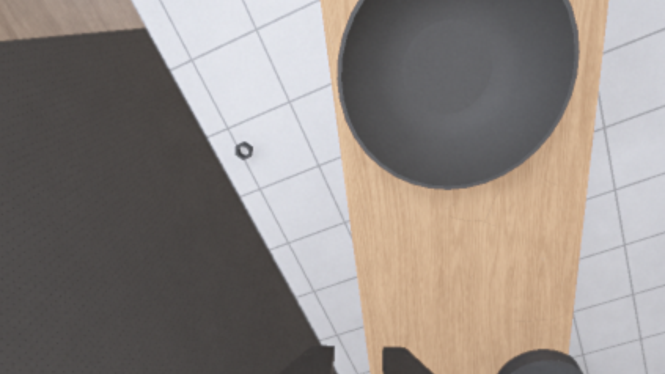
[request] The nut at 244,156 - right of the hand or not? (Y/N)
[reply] N
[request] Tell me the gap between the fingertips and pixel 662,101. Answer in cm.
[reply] 36.5 cm
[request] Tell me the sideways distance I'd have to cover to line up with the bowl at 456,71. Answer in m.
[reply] right: 0.071 m
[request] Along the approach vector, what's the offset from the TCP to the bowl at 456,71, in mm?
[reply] 275 mm
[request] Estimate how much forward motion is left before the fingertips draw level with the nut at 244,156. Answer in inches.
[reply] 11.1 in
